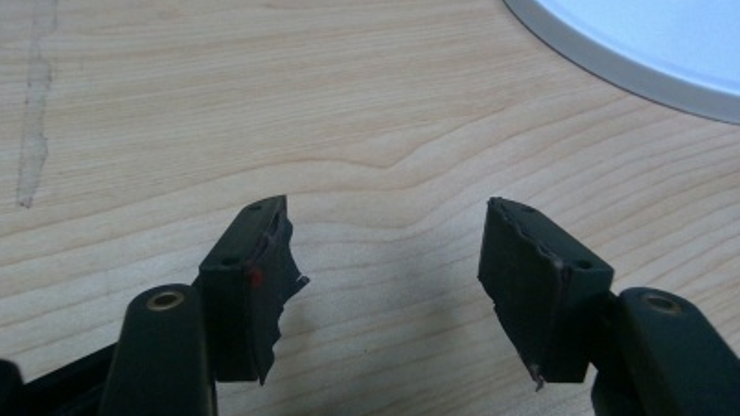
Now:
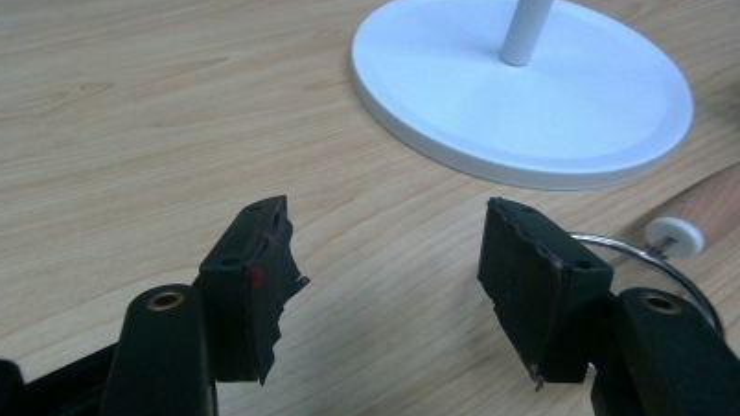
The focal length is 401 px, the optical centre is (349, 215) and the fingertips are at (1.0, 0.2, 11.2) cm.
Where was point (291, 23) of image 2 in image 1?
out of view
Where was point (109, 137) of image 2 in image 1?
[217, 13]
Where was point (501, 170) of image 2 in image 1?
[693, 94]
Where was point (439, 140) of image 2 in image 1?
[623, 54]
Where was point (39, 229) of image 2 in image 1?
[145, 101]
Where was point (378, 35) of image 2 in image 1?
out of view
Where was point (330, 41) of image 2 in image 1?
out of view
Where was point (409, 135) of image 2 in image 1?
[576, 45]
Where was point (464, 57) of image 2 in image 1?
out of view
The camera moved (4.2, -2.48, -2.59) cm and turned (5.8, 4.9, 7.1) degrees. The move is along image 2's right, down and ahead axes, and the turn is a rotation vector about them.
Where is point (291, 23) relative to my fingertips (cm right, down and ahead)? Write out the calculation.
In image 1: out of view, so can't triangulate
Estimated depth ~ 29.9 cm
Right of the camera ~ -4.4 cm
Down from the camera ~ -14.5 cm
From the fingertips = (right, down, depth) - fingertips = (-4.4, -14.5, 29.9) - (1.0, 0.2, 11.2) = (-5.4, -14.7, 18.7) cm
Would closing now pinch that exact spot? no
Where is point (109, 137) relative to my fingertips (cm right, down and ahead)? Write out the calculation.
In image 1: (217, 13)
Lens distortion: small
Without the rotation = (217, 13) rotated by (-5.8, -4.9, -7.1) degrees = (163, 75)
Disparity in y = 75 - 137 = -62 px
Pixels from centre = 75 - 215 = -140 px
Depth = (focal length * move down - pixels from centre * move ahead) / disparity = (401 * (-2.48) - (-140) * (-2.59)) / (-62) = (-994.48 - 362.6) / (-62) = -1357.08 / (-62) = 21.9 cm
Right of the camera ~ -13.3 cm
Down from the camera ~ -4.3 cm
From the fingertips = (right, down, depth) - fingertips = (-13.3, -4.3, 21.9) - (1.0, 0.2, 11.2) = (-14.3, -4.5, 10.7) cm
Would closing now pinch that exact spot? no
